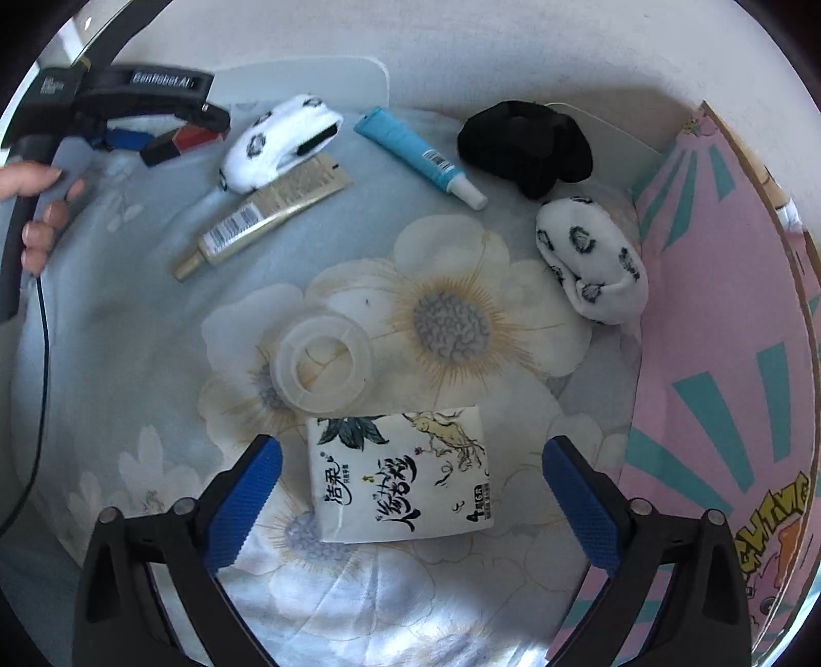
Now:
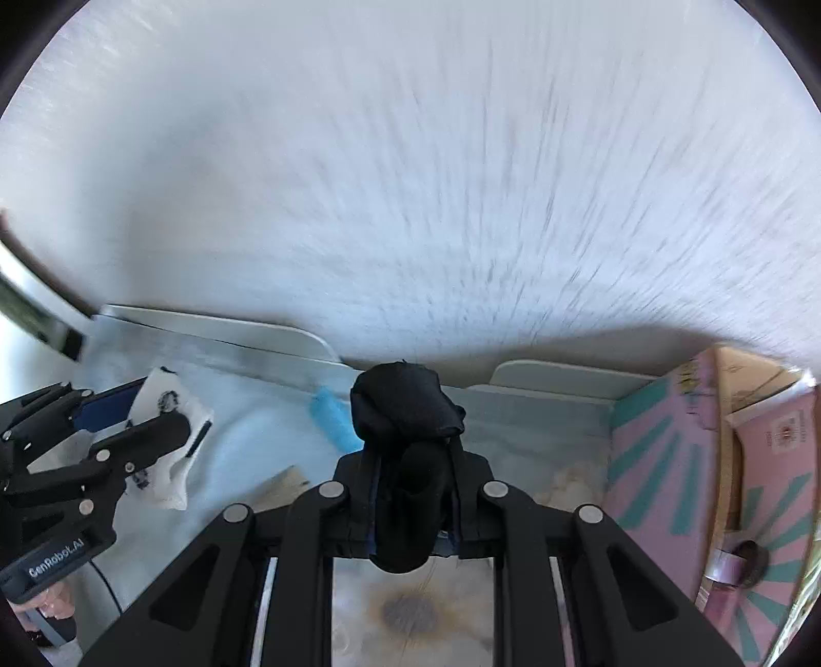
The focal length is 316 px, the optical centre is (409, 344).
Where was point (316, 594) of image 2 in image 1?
on the gripper
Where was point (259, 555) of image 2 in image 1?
on the gripper
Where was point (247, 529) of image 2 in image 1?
on the gripper
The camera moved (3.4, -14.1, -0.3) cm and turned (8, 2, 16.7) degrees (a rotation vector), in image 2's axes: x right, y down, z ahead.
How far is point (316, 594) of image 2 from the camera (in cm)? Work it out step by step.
Same point in image 1: it moves with the camera, so can't triangulate
Depth by eye ~ 4.2 cm
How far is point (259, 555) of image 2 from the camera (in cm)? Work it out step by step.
Same point in image 1: it moves with the camera, so can't triangulate
Depth by eye ~ 5.7 cm
